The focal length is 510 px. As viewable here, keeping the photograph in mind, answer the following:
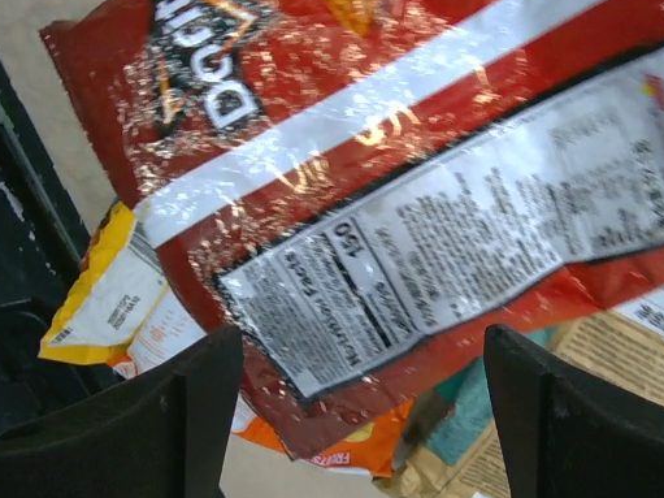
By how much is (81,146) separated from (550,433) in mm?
198

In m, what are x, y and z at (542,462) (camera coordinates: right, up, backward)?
(0.042, -0.042, -0.096)

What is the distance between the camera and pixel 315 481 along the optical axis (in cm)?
29.2

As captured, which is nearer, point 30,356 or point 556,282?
point 556,282

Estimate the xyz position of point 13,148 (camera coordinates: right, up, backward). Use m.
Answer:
(-0.126, 0.039, -0.212)

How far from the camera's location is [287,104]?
0.162 metres

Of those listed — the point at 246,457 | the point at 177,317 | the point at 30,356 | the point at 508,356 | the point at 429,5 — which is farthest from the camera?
the point at 246,457

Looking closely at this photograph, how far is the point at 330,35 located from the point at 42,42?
3.80 inches

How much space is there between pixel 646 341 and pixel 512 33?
12.1cm

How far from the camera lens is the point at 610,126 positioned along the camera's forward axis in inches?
5.93

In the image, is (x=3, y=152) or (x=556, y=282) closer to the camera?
(x=556, y=282)

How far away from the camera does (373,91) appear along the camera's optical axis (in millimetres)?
161

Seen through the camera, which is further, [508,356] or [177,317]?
[177,317]

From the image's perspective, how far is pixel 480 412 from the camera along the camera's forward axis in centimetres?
21.0

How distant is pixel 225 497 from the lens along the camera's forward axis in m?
0.302

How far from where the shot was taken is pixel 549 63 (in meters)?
0.152

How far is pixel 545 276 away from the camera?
0.563 feet

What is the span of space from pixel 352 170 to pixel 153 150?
62 mm

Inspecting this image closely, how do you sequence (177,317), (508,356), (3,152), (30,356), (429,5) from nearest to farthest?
(508,356) < (429,5) < (177,317) < (3,152) < (30,356)

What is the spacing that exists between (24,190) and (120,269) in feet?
0.211

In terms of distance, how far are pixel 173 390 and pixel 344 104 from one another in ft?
0.335

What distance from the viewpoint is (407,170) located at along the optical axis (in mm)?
166

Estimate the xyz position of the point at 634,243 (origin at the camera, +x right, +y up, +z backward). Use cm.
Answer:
(9.5, 0.2, -15.3)
